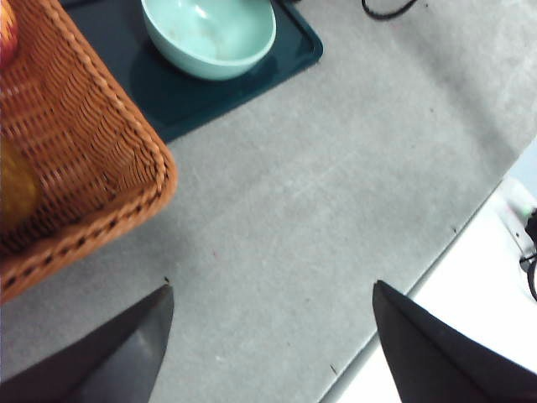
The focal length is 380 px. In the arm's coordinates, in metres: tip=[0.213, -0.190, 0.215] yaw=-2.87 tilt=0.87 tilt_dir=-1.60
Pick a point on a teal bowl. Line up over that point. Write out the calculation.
Teal bowl: pixel (215, 39)
Where the gripper would land: (191, 349)
Gap right in the picture ≈ -0.006 m (as if seen from straight overhead; perspective puts the point's pixel right of the landing spot)
Gap up in the picture ≈ 0.298 m
Picture right, in the arm's axes = (cos(yaw), sin(yaw)) = (cos(-2.87), sin(-2.87)) = (-0.963, -0.268)
Picture up, in the arm's axes = (-sin(yaw), cos(yaw)) = (0.268, -0.963)
Move = gap right × picture right + gap up × picture up = -0.006 × (-0.963, -0.268) + 0.298 × (0.268, -0.963) = (0.086, -0.285) m
Goal = tip + move = (0.213, -0.190) + (0.086, -0.285) = (0.299, -0.475) m
Distance to move = √(0.086² + (-0.285)²) = 0.298 m
Lined up before the move (within 0.02 m)? 0.298 ≥ 0.02, so no
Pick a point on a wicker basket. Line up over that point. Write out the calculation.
Wicker basket: pixel (103, 165)
Where the gripper would land: (191, 349)
Gap right in the picture ≈ -0.084 m
Gap up in the picture ≈ 0.128 m
Picture right, in the arm's axes = (cos(yaw), sin(yaw)) = (cos(-2.87), sin(-2.87)) = (-0.963, -0.268)
Picture up, in the arm's axes = (-sin(yaw), cos(yaw)) = (0.268, -0.963)
Move = gap right × picture right + gap up × picture up = -0.084 × (-0.963, -0.268) + 0.128 × (0.268, -0.963) = (0.115, -0.101) m
Goal = tip + move = (0.213, -0.190) + (0.115, -0.101) = (0.328, -0.291) m
Distance to move = √(0.115² + (-0.101)²) = 0.153 m
Lined up before the move (within 0.02 m)? 0.153 ≥ 0.02, so no
